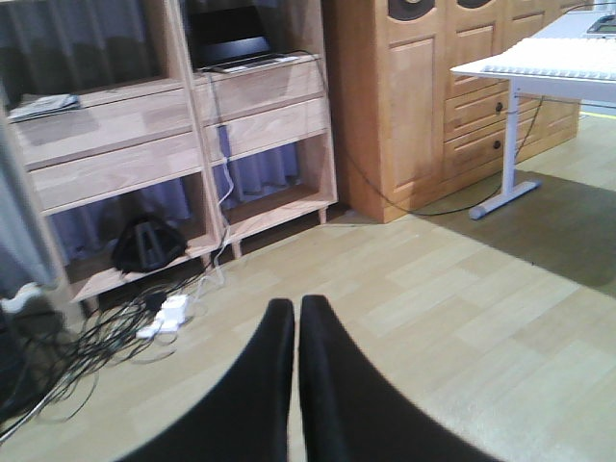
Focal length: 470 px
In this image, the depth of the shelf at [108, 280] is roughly 177.8 cm.
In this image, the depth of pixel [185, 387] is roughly 139.7 cm.
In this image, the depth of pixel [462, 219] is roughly 210.7 cm.
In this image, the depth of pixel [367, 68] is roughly 190.0 cm.
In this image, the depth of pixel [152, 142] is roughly 165.5 cm.
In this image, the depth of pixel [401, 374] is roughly 134.0 cm.
